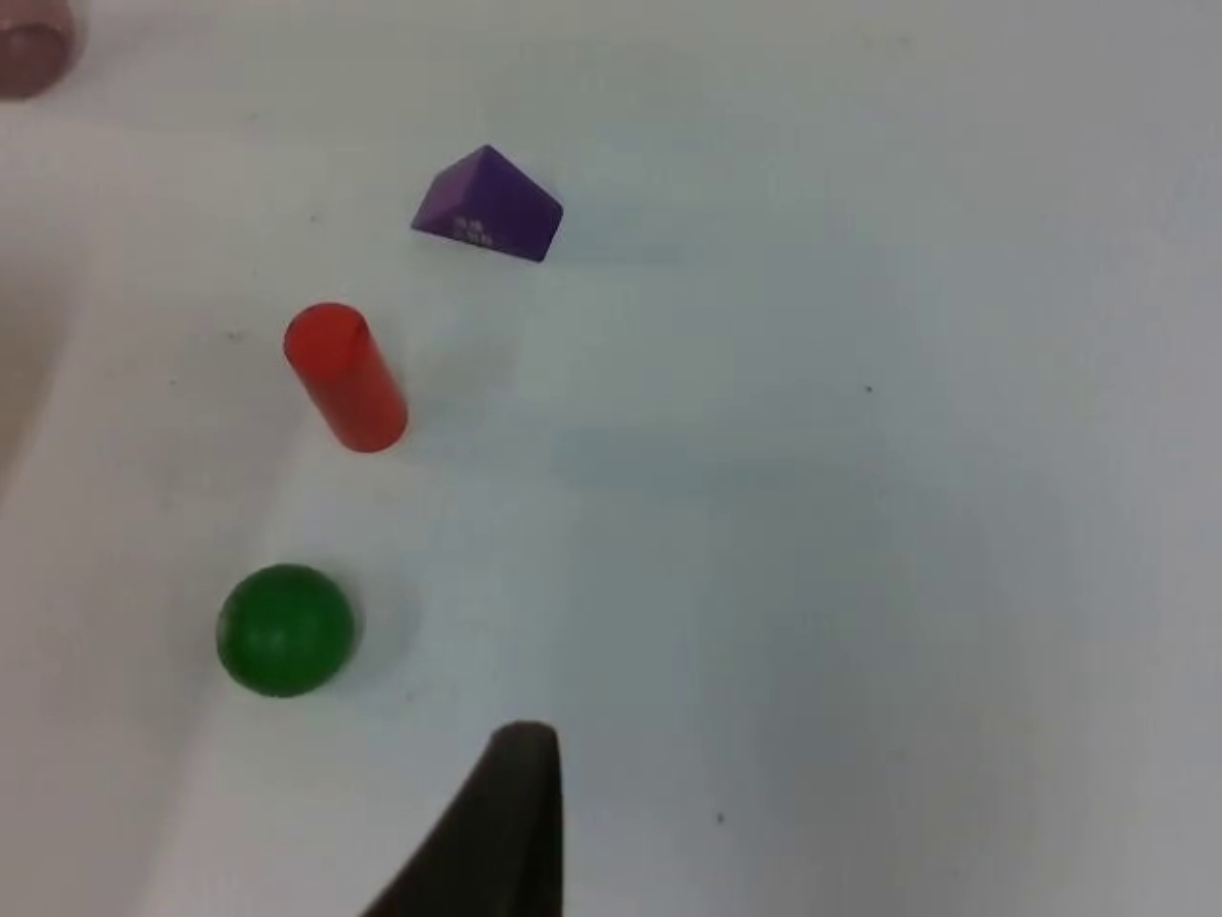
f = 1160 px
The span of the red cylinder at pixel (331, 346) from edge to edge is 1 in.
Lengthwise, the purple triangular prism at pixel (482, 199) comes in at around 2 in.
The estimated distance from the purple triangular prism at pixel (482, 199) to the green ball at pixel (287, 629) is 7 in.
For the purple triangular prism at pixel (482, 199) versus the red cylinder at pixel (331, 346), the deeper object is the purple triangular prism.
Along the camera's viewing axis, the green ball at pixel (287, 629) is 15 in out.
